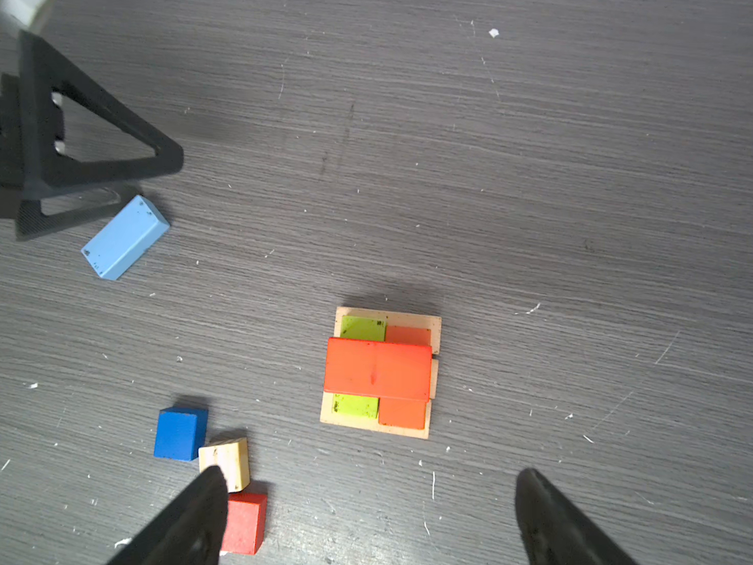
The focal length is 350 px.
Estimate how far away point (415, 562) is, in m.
0.235
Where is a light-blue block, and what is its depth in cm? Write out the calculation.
Location: (138, 224)
Edge pixels: (94, 269), (156, 208)
Apparent size = √((156 - 94)² + (269 - 208)²) = 87 px
Real size ≈ 6.5 cm
Distance from the camera = focal length · real size / apparent size = 350 · 6.5 / 87 = 26.1 cm
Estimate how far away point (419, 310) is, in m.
0.255
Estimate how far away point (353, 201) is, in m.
0.270
